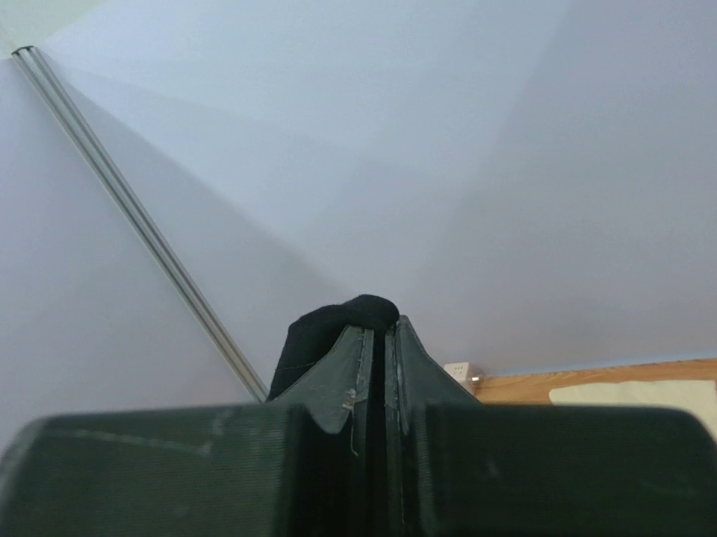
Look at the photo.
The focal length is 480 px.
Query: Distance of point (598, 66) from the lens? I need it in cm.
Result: approximately 65.3 cm
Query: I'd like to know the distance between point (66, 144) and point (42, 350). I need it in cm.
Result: approximately 41.3 cm
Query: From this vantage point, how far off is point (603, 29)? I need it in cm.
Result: approximately 62.9 cm
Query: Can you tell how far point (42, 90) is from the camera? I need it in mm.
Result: approximately 967 mm
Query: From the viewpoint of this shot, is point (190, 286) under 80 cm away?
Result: no
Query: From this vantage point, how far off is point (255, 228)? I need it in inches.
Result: approximately 40.2 in
